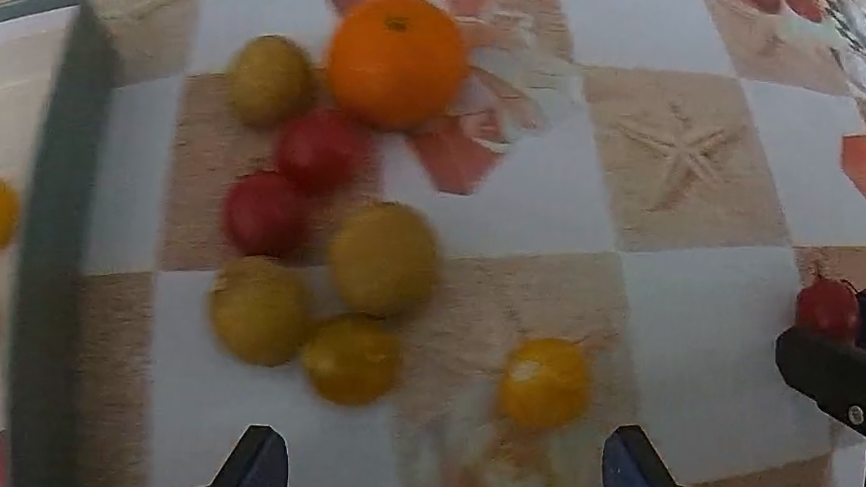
[request] Would the small red tomato near [265, 217] have to shift left in the image to move horizontally toward the yellow cherry tomato near [545, 381]?
(A) yes (B) no
[reply] B
[request] Filling the blank in 'the yellow cherry tomato near [545, 381] is to the ___ of the small red tomato near [265, 217]', which word makes it true, right or left?
(A) right (B) left
[reply] A
